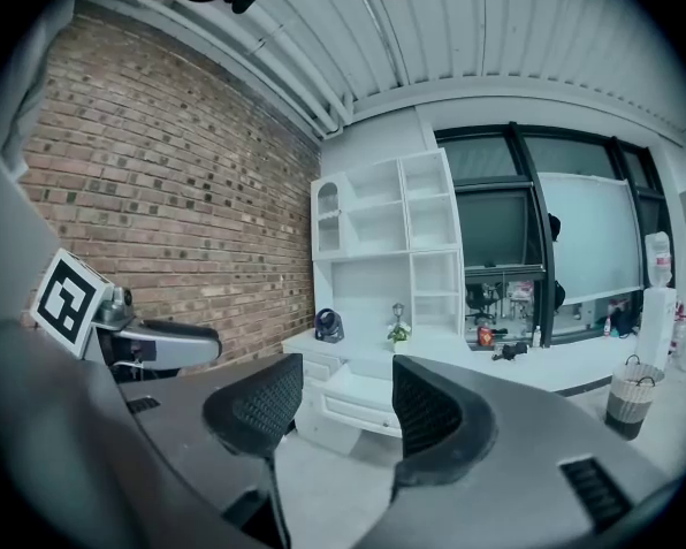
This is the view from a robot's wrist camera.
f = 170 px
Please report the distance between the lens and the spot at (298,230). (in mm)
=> Roughly 1364 mm from the viewpoint.
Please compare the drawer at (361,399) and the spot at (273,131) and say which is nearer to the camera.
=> Looks like the drawer at (361,399).
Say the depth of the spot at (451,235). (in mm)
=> Roughly 986 mm from the viewpoint.
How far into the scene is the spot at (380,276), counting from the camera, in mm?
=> The camera is 1390 mm from the spot at (380,276).
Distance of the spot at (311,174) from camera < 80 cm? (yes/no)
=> No.
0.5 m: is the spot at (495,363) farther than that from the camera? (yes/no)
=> Yes.
